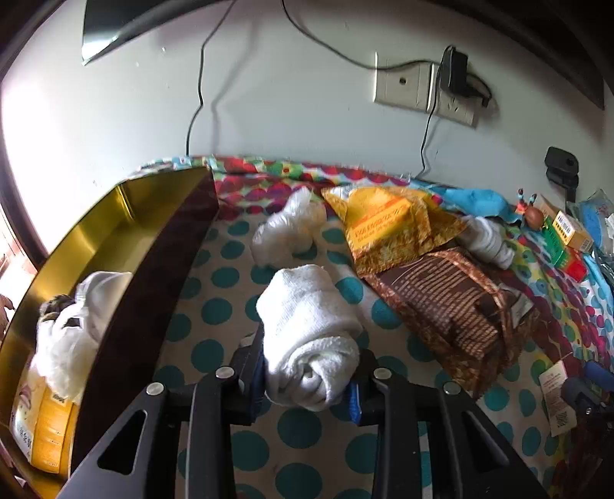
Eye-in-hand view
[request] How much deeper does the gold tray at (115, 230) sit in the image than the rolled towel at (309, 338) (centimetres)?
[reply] roughly 15.1 cm
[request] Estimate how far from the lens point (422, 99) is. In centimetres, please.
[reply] roughly 25.4 cm
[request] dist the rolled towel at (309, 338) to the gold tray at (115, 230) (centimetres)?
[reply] roughly 30.2 cm
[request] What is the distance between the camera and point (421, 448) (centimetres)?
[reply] roughly 8.8 cm
